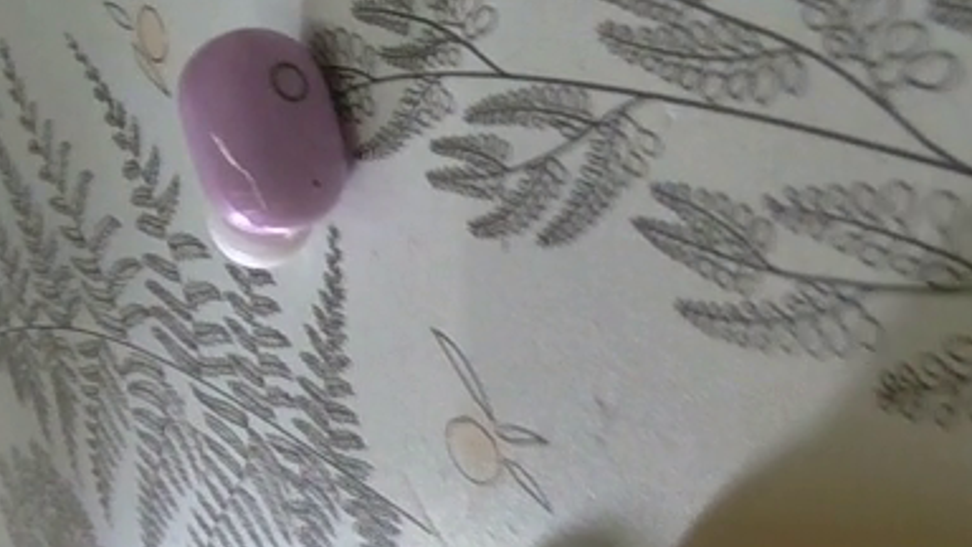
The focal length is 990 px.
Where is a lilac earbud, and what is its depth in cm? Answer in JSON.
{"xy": [254, 100], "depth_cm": 9.9}
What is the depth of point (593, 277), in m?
0.09
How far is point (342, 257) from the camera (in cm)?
11.5
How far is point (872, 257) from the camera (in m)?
0.07
